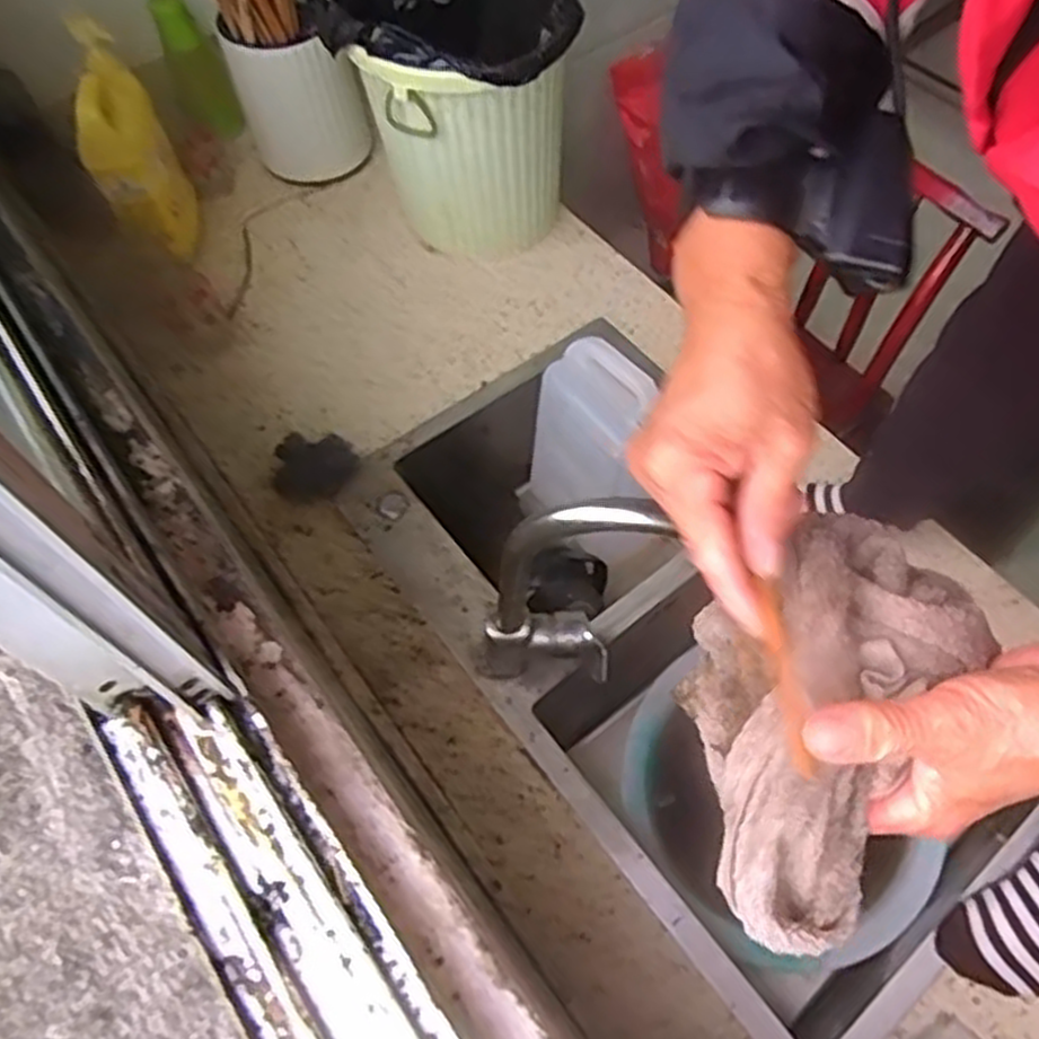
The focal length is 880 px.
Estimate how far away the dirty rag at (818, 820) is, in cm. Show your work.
Opposite edges: (934, 570), (747, 937)
Real size: about 17.6 cm
Apparent size = sqrt((934 - 747)^2 + (937 - 570)^2) = 412 px
Distance from the camera = focal length * real size / apparent size = 880 * 17.6 / 412 = 37.6 cm
